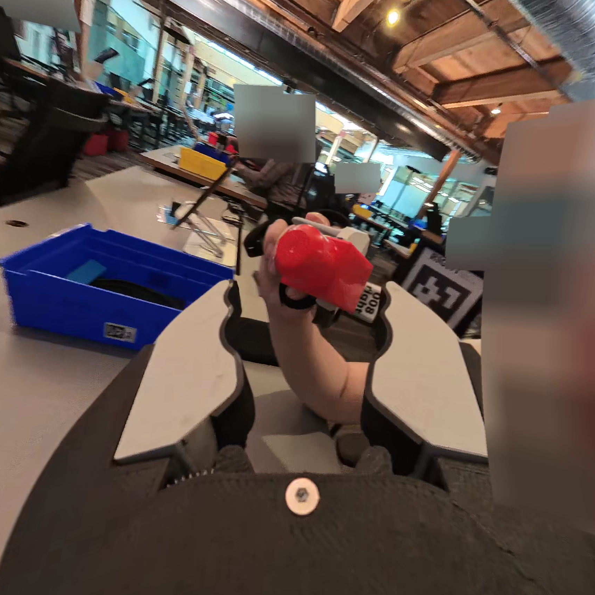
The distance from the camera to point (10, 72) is 323.9cm.
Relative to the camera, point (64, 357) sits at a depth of 40.4cm.
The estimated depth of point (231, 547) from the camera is 4.4cm.
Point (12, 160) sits 81.8cm from the camera.
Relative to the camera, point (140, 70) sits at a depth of 512.0cm.
